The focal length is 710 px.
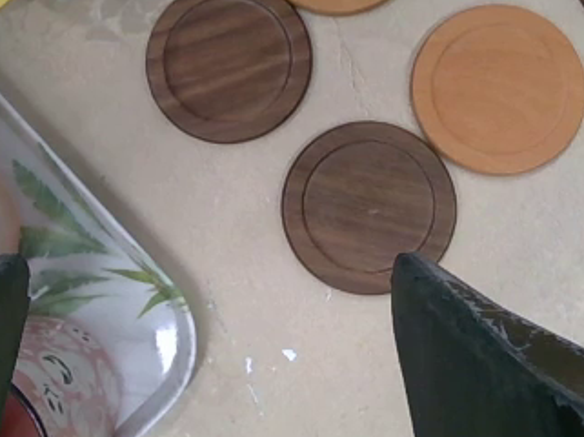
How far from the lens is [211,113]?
37.5 centimetres

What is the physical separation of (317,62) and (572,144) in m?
0.140

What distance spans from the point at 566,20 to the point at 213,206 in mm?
213

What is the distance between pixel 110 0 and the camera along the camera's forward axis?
1.251 feet

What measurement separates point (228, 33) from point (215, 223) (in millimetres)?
102

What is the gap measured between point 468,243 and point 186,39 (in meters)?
0.184

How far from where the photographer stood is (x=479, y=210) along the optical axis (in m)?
0.377

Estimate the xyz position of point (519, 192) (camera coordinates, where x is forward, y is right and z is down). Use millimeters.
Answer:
(377, 118, -14)

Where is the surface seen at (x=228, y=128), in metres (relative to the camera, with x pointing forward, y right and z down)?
(0.374, -0.034, -0.048)

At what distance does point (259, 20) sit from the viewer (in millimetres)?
374

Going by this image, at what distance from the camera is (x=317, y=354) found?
1.240ft

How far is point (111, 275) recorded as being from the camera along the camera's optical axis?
376 mm

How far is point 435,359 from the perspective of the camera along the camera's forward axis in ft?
0.389

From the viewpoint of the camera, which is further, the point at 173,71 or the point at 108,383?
the point at 173,71

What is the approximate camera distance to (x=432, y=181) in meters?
0.371

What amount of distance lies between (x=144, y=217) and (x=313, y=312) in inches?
4.05

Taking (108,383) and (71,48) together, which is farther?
(71,48)

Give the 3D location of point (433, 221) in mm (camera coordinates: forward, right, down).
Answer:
(371, 72, 1)

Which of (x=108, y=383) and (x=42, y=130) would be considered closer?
(x=108, y=383)

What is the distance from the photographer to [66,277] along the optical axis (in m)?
0.376

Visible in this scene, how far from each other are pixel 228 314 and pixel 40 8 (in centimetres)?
20.0
